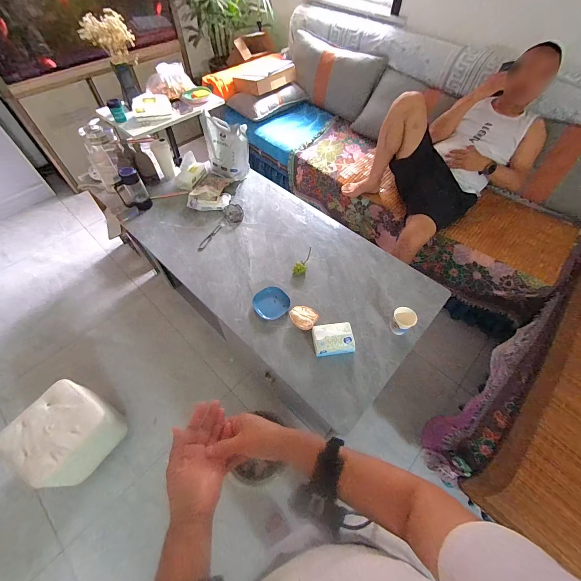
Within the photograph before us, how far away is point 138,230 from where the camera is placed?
49.30 inches

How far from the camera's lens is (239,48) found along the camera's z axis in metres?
2.04

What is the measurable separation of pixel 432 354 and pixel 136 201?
1627 millimetres

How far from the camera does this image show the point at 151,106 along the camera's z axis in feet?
4.03

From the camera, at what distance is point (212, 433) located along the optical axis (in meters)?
0.45

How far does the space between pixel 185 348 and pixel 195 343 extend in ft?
0.22

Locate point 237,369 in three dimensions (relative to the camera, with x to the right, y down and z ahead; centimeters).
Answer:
(-26.7, 39.4, 139.9)

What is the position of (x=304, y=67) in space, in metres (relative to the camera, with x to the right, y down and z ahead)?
(0.099, -1.584, 1.986)

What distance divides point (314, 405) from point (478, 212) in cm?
124.0

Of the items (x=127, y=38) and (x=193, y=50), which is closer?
(x=127, y=38)

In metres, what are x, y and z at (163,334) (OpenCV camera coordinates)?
(-0.677, 0.237, 1.496)

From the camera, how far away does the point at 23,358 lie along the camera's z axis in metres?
1.38

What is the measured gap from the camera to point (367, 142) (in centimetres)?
176.9

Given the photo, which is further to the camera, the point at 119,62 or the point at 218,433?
the point at 119,62

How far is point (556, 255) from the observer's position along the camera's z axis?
1.25m

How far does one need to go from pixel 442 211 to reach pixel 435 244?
158 millimetres

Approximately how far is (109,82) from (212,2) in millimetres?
874

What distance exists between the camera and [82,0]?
170.5cm

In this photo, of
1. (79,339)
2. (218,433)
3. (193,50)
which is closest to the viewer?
(218,433)

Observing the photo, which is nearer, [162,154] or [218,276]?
[218,276]

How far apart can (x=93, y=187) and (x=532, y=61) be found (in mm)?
2171

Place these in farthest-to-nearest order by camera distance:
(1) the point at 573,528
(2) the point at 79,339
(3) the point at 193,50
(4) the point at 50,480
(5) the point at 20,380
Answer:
(3) the point at 193,50 → (2) the point at 79,339 → (5) the point at 20,380 → (4) the point at 50,480 → (1) the point at 573,528

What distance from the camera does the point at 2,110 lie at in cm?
182.0
